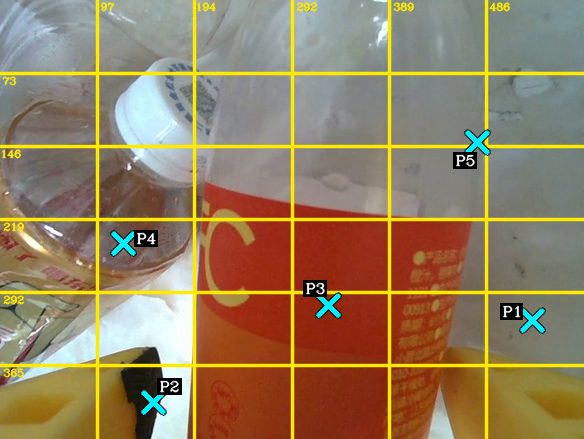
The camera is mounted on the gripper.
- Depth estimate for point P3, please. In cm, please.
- 6.0 centimeters.
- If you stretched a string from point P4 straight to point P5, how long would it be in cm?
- 10.0 centimeters.
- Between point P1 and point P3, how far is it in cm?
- 6.6 centimeters.
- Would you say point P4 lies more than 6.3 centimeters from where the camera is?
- Yes.
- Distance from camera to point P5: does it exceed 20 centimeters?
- No.
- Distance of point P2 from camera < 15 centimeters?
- Yes.
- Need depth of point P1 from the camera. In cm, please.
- 9.5 centimeters.
